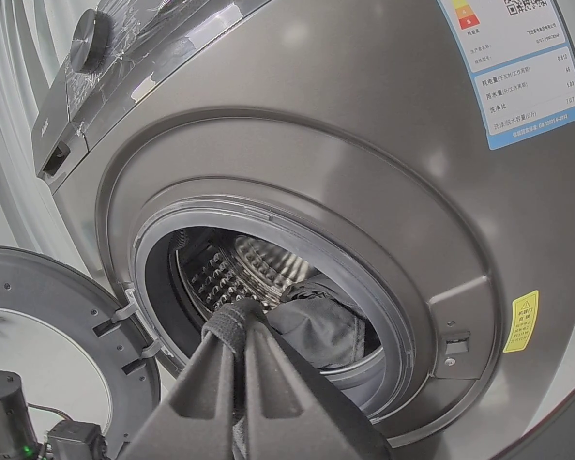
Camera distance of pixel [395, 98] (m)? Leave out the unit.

0.111

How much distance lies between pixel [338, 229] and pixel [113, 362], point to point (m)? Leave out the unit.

0.368

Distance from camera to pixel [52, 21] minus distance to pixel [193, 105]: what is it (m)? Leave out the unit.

0.476

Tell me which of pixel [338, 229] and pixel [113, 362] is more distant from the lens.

pixel [113, 362]

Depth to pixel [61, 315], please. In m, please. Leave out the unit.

0.253

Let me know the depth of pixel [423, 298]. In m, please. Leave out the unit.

0.167

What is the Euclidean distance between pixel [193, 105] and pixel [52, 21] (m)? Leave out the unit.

1.518

